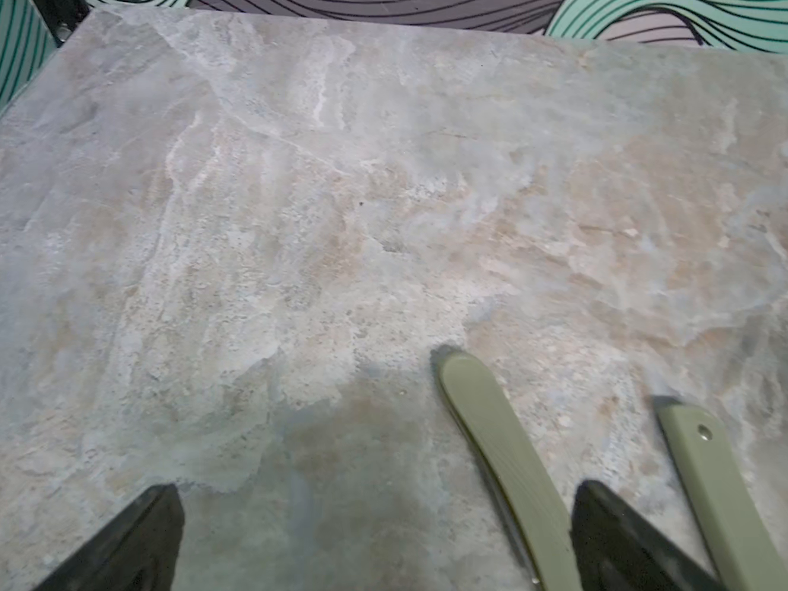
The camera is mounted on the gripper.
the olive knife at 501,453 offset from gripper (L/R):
4.9 centimeters right
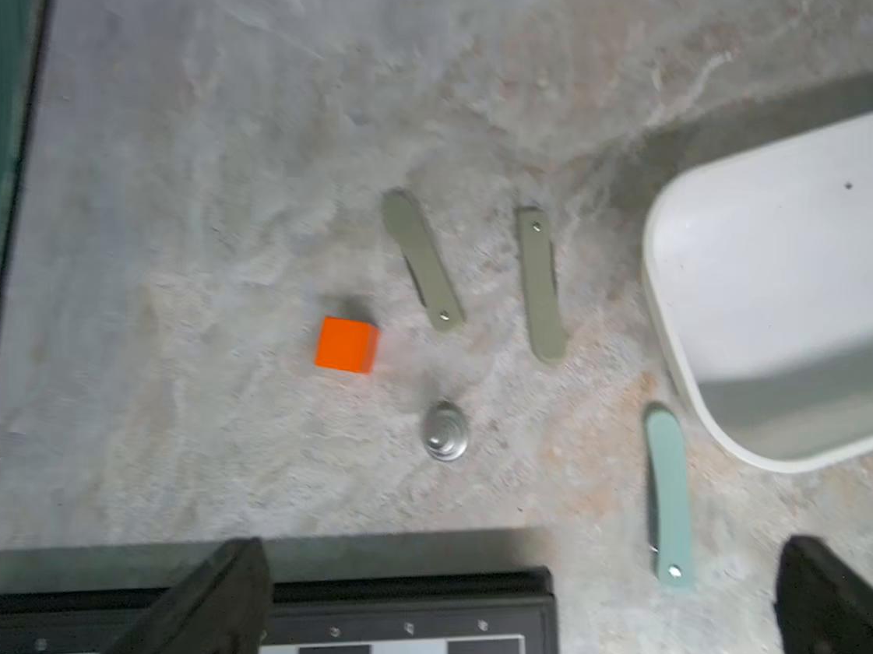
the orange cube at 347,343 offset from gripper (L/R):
10.2 centimeters left
